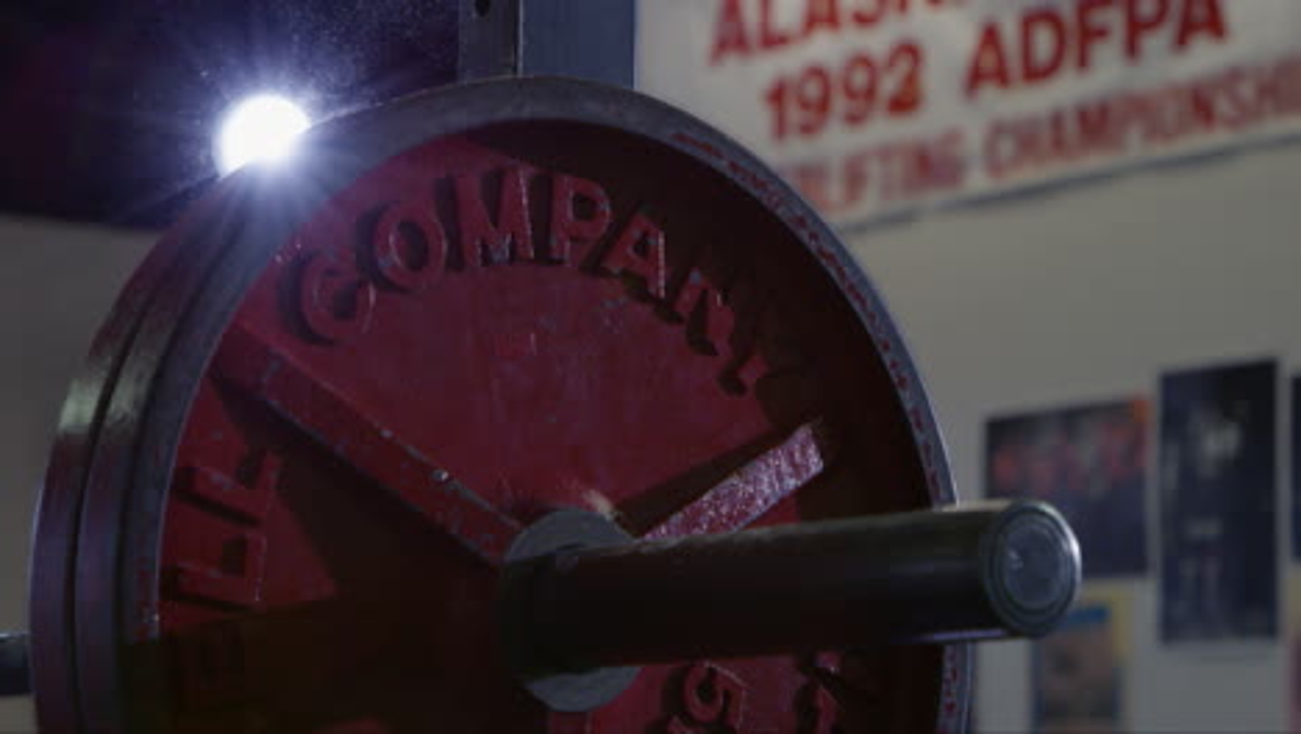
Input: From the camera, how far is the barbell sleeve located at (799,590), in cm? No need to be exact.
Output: The barbell sleeve located at (799,590) sits 114 cm from the camera.
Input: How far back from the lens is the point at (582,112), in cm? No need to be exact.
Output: The distance from the camera to the point at (582,112) is 122 cm.
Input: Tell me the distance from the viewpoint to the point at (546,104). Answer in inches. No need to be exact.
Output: Seen from the camera, the point at (546,104) lies at a depth of 48 in.
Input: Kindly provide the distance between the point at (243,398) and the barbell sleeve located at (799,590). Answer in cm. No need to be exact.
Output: As the crow flies, the point at (243,398) to the barbell sleeve located at (799,590) is 23 cm.
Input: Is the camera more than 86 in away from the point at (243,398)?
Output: No.
